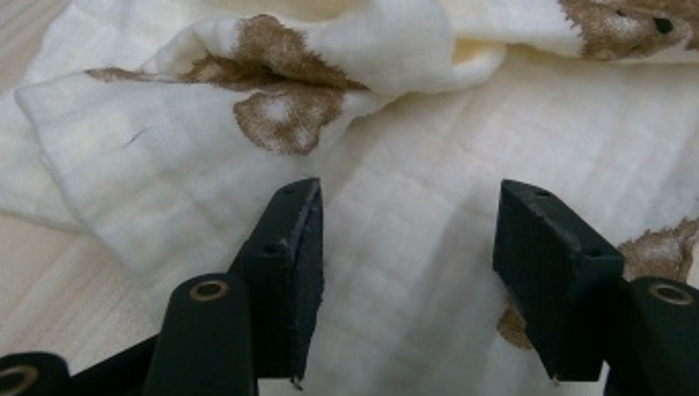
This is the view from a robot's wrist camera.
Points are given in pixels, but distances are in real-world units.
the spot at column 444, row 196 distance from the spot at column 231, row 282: 67 mm
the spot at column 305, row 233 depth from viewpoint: 80 mm
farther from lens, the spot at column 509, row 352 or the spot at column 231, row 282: the spot at column 509, row 352
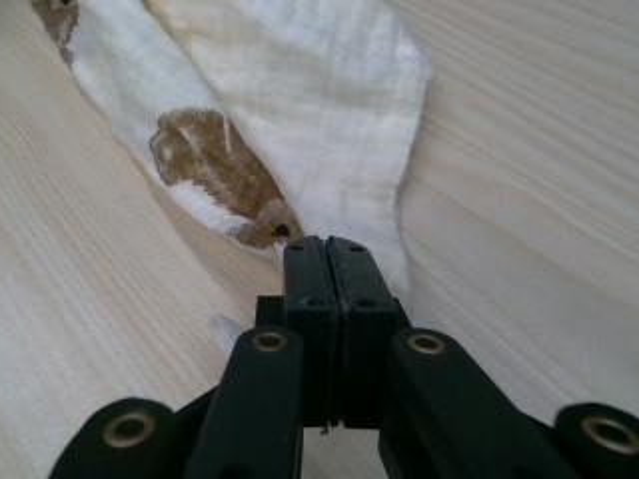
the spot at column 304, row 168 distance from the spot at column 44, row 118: 109 mm
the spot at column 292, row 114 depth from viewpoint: 155 mm
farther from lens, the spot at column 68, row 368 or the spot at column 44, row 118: the spot at column 44, row 118
